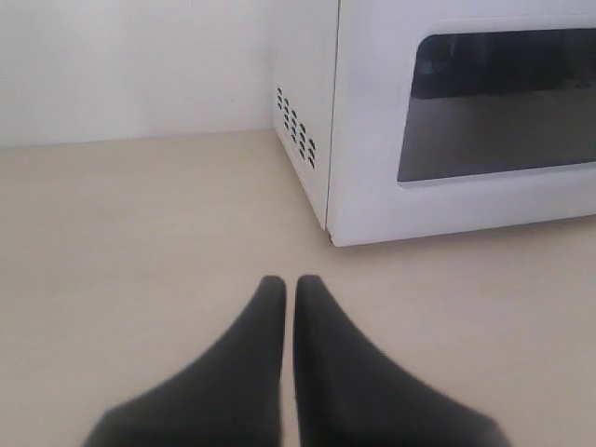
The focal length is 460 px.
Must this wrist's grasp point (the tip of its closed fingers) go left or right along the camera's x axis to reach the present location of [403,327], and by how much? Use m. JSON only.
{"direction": "right", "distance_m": 0.076}

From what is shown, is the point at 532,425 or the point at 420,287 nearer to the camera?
the point at 532,425

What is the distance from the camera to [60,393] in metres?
0.289

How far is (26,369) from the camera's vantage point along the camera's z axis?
30.6 cm

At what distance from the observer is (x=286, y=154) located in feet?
1.962

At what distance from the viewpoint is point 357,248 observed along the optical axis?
0.415 metres

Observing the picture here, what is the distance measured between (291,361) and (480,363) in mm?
126

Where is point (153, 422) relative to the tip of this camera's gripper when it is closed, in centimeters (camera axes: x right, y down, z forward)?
(-1.8, -0.6, -6.6)

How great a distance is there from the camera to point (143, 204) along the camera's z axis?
0.490 m

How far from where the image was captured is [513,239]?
427 mm

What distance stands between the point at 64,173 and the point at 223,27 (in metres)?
0.264

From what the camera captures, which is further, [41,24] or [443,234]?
[41,24]

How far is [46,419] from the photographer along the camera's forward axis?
27.3cm

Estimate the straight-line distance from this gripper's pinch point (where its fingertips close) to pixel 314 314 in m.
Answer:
0.028

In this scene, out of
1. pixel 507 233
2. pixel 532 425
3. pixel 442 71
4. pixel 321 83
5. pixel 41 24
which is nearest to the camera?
pixel 532 425

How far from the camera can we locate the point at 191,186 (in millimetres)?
523

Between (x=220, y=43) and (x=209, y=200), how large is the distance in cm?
22.1

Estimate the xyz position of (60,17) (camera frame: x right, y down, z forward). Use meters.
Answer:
(-0.268, -0.212, 0.530)

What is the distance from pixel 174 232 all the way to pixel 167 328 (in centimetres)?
12.8

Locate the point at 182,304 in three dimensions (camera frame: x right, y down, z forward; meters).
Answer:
(-0.088, 0.078, 0.357)

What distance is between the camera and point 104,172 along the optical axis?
556 mm

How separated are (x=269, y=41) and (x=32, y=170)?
33.5 centimetres

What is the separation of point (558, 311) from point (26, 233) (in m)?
0.469

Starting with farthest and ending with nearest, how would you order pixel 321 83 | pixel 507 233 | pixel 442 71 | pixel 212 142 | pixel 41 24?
pixel 212 142 → pixel 41 24 → pixel 507 233 → pixel 321 83 → pixel 442 71

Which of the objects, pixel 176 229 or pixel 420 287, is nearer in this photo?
pixel 420 287

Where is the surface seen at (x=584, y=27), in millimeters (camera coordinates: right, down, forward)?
(214, -130, 343)

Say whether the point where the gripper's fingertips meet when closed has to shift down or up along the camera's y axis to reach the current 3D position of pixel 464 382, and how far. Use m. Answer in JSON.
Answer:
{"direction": "down", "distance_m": 0.082}
